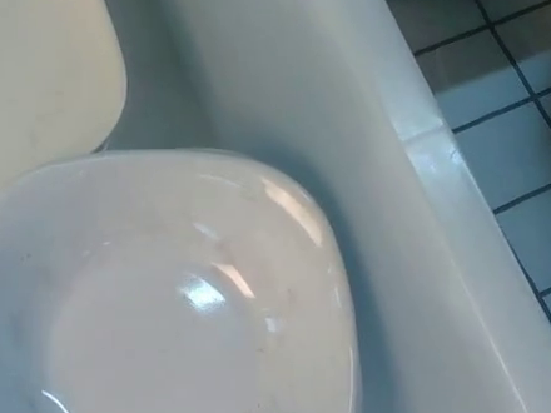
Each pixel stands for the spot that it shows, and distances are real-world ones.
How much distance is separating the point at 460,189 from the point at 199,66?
17.5 centimetres

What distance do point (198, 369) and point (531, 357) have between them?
119mm

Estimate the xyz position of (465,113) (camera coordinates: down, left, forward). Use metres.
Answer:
(-0.042, -0.085, 0.502)

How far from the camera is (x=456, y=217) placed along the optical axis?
322 mm

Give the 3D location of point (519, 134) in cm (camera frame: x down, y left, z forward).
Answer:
(-3.2, -10.9, 50.1)

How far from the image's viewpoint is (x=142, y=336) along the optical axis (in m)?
0.384

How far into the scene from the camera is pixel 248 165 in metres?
0.379

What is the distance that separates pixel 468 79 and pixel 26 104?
199 millimetres

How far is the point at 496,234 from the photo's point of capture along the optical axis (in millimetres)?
323

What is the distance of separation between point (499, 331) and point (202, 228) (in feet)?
0.384

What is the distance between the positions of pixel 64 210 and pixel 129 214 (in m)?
0.022

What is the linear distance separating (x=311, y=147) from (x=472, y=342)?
0.319 ft

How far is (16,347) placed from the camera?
371 mm

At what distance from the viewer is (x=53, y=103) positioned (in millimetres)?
429

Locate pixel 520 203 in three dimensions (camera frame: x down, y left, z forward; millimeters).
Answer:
(-1, -106, 490)

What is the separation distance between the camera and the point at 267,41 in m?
0.389

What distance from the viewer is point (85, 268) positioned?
1.260ft

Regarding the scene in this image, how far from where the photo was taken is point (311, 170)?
394 mm
